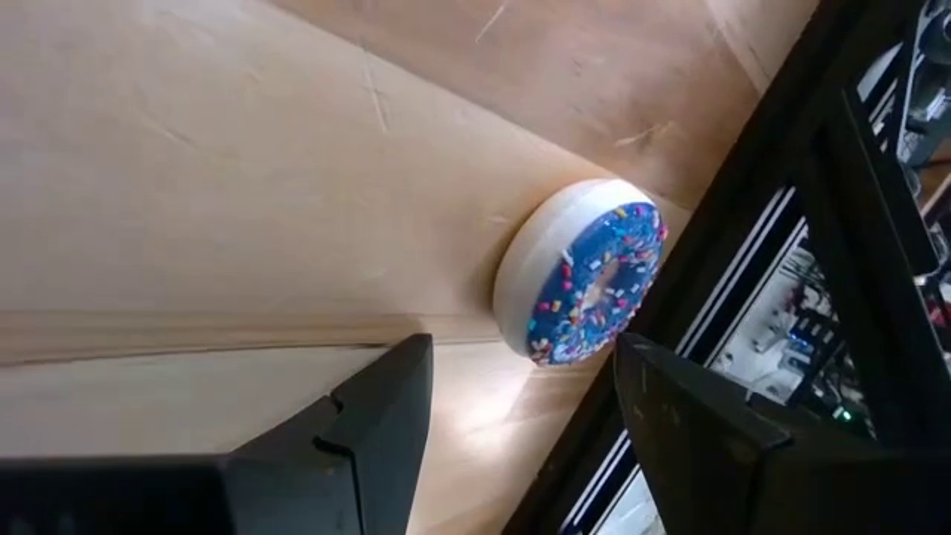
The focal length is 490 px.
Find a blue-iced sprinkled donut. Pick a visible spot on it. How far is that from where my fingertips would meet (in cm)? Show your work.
Where the fingertips would meet: pixel (529, 351), depth: about 10.9 cm
Blue-iced sprinkled donut: pixel (586, 275), depth: about 11.7 cm
Forward = object depth - fingertip depth = 11.7 - 10.9 = 0.8 cm
Right of the fingertips: about 1.4 cm
Down from the fingertips: about -1.7 cm
Total distance = sqrt(forward^2 + right^2 + down^2) = sqrt(0.8^2 + 1.4^2 + (-1.7)^2) = 2.3 cm
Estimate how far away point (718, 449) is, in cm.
6.7
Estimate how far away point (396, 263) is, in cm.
10.5
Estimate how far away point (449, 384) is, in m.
0.137
